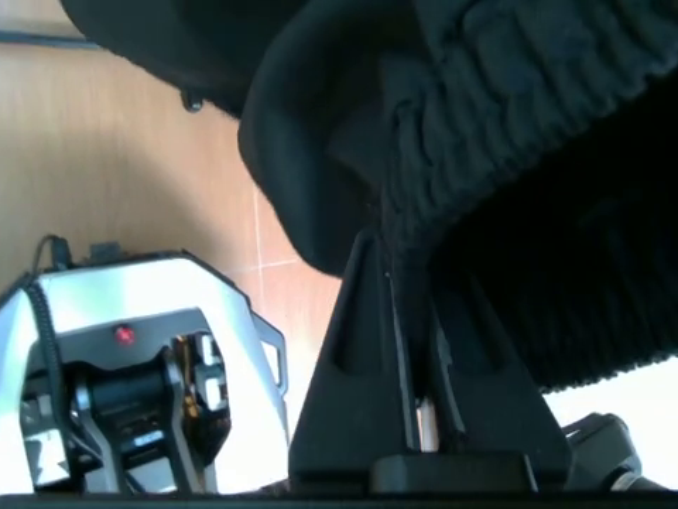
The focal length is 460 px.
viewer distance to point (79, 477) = 85.6 cm
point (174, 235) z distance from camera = 107.3 cm
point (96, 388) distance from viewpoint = 85.6 cm
